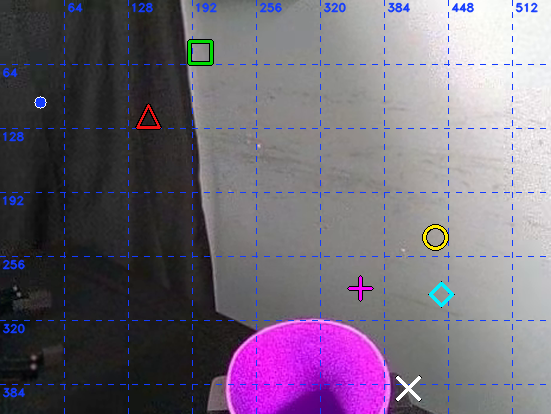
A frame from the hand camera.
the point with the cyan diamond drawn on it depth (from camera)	76.1 centimeters.
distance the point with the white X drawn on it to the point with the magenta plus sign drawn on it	20.5 centimeters.
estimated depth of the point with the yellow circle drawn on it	74.3 centimeters.
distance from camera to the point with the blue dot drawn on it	84.8 centimeters.
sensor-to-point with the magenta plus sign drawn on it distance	86.1 centimeters.
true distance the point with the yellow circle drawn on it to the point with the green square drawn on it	59.1 centimeters.
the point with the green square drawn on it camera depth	96.5 centimeters.
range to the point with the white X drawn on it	85.3 centimeters.
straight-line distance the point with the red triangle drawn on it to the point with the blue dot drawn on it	19.8 centimeters.
